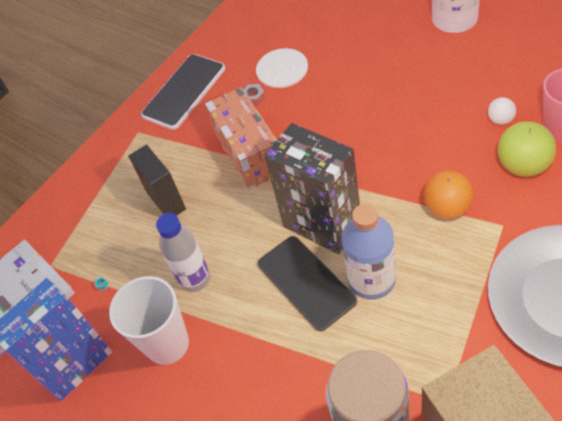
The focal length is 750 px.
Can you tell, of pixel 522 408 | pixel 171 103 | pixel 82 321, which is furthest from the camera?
pixel 171 103

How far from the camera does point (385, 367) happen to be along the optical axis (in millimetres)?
785

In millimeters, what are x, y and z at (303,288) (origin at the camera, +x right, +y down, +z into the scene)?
(30, 105, 1008)

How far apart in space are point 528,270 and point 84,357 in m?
0.585

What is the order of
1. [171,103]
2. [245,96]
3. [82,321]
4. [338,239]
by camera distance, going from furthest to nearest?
1. [171,103]
2. [245,96]
3. [338,239]
4. [82,321]

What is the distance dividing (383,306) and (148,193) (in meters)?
0.392

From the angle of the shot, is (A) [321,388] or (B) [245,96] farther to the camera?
(B) [245,96]

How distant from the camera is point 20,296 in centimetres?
106.1

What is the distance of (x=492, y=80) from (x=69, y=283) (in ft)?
2.343

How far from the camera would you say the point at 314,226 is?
3.326 feet

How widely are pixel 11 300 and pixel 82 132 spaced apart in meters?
1.171

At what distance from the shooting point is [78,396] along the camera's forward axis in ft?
3.205

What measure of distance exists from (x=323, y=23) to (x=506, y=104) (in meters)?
0.375

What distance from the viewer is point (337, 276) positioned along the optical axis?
3.345ft

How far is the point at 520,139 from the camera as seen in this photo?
1.019m

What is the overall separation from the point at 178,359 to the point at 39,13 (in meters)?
1.867

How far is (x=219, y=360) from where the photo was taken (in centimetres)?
97.6

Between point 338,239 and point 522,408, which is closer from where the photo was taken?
point 522,408

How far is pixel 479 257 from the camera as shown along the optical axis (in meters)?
1.004

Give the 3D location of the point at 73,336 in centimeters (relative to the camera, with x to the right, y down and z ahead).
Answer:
(-25.6, 15.5, 92.4)

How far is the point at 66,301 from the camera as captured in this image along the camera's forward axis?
0.879 meters

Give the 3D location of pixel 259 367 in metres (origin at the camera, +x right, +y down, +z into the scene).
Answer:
(-0.028, 0.202, 0.962)

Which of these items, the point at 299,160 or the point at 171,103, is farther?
the point at 171,103
